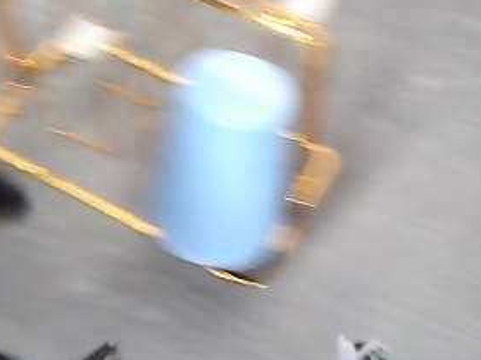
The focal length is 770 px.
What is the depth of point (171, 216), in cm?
43.9
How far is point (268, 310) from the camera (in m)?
0.489
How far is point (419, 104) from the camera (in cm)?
58.9
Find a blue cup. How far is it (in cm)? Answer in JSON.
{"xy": [224, 162], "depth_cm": 39.5}
